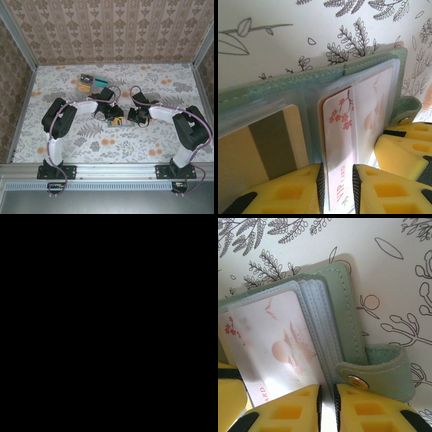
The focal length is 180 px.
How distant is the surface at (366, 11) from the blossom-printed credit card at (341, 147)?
Straight line: 2.7 inches.

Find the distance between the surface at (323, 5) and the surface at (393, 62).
Approximately 2.2 inches.

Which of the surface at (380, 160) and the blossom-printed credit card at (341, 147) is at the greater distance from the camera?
The surface at (380, 160), it's more distant.

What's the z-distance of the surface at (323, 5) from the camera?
I'd estimate 2.7 inches.

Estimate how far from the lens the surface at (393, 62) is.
About 4.1 inches from the camera.

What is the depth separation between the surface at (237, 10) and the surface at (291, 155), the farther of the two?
The surface at (291, 155) is farther by 0.9 inches.

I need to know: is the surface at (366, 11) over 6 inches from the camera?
No

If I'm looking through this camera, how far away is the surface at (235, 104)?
Around 2.4 inches.

